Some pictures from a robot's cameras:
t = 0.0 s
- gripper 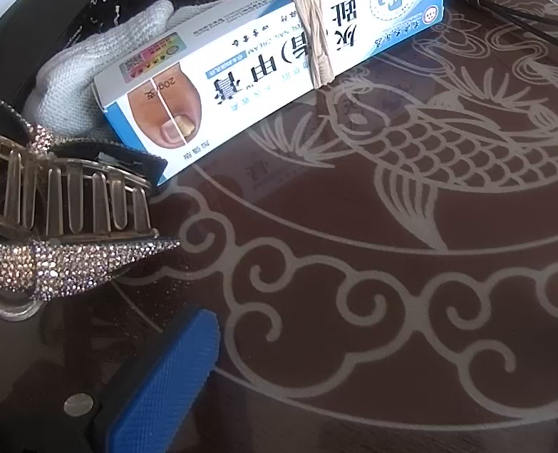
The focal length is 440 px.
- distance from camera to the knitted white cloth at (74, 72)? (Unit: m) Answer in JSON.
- {"answer_m": 0.134}
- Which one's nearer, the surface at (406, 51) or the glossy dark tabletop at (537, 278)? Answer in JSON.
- {"answer": "glossy dark tabletop at (537, 278)"}
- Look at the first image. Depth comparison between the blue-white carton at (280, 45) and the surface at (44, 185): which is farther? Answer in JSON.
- {"answer": "blue-white carton at (280, 45)"}
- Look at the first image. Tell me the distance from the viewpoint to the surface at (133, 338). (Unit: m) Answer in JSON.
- {"answer_m": 0.131}
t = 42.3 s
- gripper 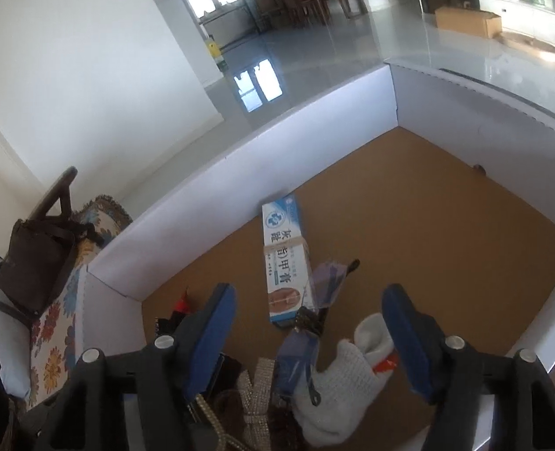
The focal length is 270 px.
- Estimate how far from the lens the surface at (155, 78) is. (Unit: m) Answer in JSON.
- {"answer_m": 1.293}
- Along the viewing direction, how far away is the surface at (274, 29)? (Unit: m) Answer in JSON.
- {"answer_m": 3.680}
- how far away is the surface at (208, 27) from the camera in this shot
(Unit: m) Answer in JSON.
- {"answer_m": 3.566}
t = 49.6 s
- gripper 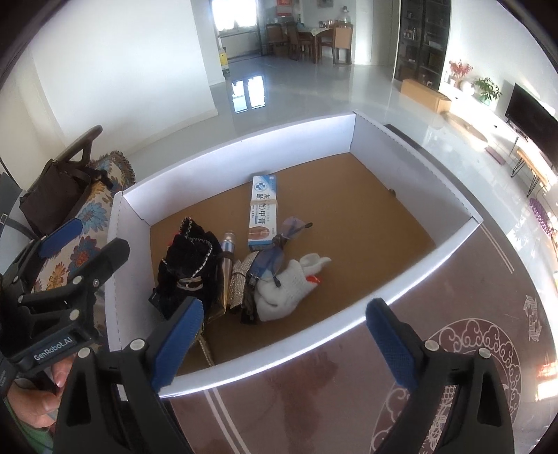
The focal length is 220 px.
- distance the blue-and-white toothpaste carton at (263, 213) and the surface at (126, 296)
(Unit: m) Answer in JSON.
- {"answer_m": 0.227}
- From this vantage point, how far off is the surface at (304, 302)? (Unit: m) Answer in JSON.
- {"answer_m": 0.266}
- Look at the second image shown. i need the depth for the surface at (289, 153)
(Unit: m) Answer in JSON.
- {"answer_m": 0.303}
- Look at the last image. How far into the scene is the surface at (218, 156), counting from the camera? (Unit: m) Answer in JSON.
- {"answer_m": 0.333}
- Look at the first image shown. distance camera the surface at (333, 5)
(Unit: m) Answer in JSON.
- {"answer_m": 0.137}
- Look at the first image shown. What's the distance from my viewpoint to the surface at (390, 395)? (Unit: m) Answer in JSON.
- {"answer_m": 0.106}
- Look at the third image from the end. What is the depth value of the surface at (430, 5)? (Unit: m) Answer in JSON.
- {"answer_m": 0.158}
